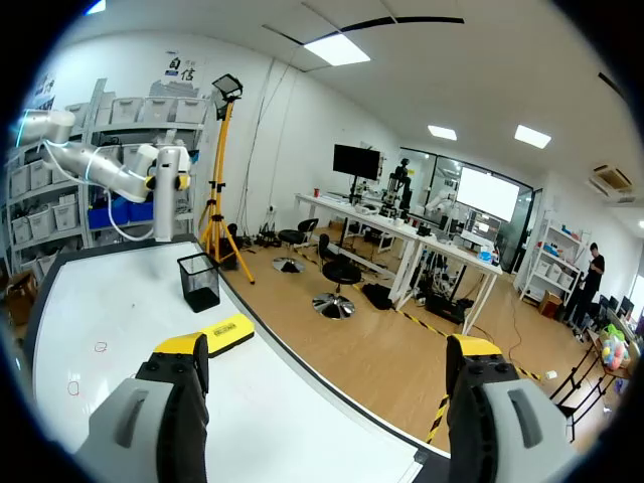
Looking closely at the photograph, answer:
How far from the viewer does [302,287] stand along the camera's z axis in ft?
6.632

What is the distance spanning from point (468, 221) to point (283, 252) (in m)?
2.182

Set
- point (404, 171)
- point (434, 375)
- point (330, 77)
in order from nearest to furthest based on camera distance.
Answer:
point (434, 375)
point (330, 77)
point (404, 171)

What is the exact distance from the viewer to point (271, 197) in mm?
2943

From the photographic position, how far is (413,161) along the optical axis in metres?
4.940

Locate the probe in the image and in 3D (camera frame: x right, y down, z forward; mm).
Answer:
[166,196], at (-309, -96, 314)

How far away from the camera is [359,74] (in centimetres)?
235.4

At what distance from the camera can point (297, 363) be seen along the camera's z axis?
329 millimetres

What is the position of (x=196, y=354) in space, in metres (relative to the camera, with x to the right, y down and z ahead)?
(-0.056, 0.047, 0.070)

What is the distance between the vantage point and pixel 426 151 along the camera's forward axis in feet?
15.674

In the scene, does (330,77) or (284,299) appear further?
(330,77)

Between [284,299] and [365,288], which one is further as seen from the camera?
[365,288]

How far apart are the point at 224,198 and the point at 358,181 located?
2.129 metres

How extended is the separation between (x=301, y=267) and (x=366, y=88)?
3.023 meters

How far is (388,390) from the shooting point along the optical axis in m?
1.042

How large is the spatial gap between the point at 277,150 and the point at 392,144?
3458 millimetres

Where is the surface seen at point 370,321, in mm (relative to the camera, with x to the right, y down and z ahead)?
(367, 635, 1694)

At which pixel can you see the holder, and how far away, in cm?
[199,283], 36.7 cm

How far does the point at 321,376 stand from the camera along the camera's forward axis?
0.329 m
